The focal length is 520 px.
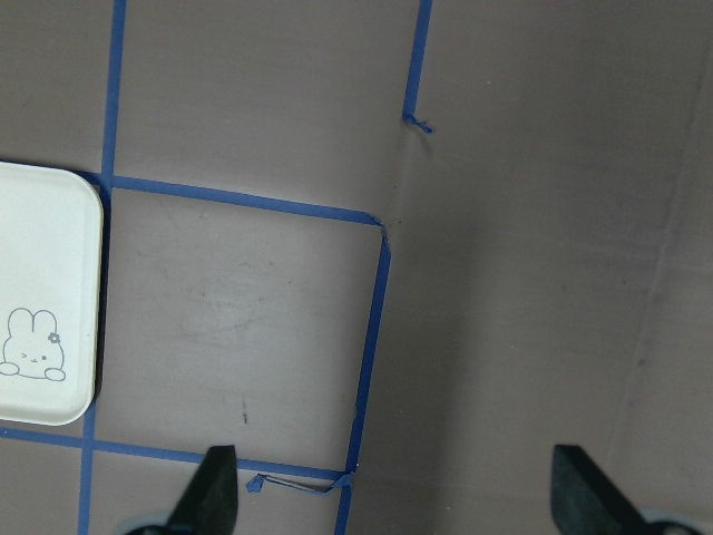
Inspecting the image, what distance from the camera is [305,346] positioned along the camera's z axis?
1.509ft

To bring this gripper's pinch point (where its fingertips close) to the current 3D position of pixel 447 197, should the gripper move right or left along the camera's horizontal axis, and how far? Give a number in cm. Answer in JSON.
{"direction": "right", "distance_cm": 6.2}

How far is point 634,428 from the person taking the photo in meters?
0.480

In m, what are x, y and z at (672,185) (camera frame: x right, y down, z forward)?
(0.269, -0.072, 0.443)

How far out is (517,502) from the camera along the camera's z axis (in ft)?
1.606

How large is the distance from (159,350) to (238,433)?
103 millimetres

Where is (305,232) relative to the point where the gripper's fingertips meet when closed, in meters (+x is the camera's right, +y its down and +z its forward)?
(-0.058, -0.089, 0.282)

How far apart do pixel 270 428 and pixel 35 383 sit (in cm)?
21.2

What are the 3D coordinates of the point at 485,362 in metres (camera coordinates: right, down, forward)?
(0.113, 0.084, 0.466)

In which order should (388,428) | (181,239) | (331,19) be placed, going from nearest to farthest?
(331,19) → (181,239) → (388,428)

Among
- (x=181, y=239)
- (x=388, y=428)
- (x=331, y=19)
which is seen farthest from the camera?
(x=388, y=428)

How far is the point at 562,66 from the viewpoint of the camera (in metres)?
0.424

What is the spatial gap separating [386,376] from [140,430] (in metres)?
0.228

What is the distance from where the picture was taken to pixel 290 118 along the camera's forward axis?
427 millimetres

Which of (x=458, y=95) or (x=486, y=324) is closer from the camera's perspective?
(x=458, y=95)

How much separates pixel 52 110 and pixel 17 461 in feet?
1.040

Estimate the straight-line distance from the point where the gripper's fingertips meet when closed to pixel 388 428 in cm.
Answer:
32.7

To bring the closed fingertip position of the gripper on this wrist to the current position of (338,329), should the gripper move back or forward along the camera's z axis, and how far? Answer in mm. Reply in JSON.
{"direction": "forward", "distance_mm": 298}

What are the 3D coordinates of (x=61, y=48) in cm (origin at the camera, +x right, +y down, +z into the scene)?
(-23.9, -17.8, 41.4)

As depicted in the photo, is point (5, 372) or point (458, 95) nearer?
point (458, 95)

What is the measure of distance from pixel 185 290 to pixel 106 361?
9.7 centimetres

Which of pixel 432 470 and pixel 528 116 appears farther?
pixel 432 470

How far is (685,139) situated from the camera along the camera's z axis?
17.19 inches

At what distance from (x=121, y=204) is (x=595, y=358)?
436 millimetres

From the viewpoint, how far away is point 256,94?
0.423m

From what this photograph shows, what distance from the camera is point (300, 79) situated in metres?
0.422

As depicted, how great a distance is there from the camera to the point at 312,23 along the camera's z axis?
1.361 feet
